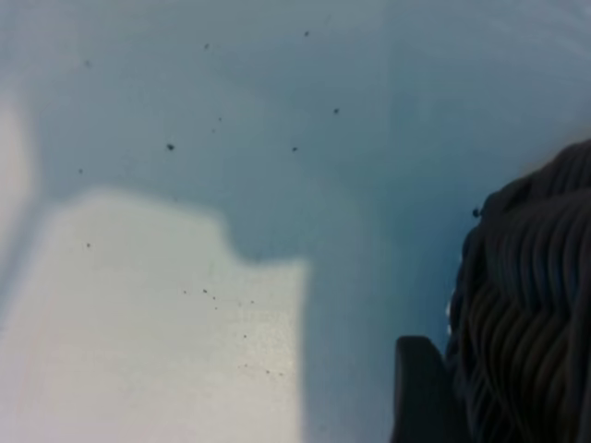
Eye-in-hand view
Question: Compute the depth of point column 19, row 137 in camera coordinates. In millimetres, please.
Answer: About 135 millimetres.

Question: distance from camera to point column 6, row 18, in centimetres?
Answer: It's roughly 12.7 centimetres from the lens.

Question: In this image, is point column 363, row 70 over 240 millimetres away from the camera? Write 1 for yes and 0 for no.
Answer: 0

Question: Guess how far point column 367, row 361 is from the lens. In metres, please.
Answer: 0.161 metres from the camera.

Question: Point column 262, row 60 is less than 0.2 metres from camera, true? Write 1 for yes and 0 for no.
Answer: 1

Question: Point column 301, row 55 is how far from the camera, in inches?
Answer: Point column 301, row 55 sits about 5.4 inches away.

